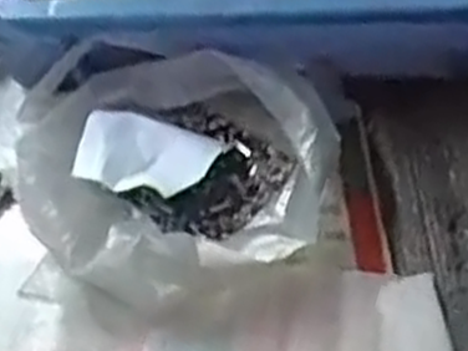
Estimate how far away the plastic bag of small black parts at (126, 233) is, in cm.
41.5
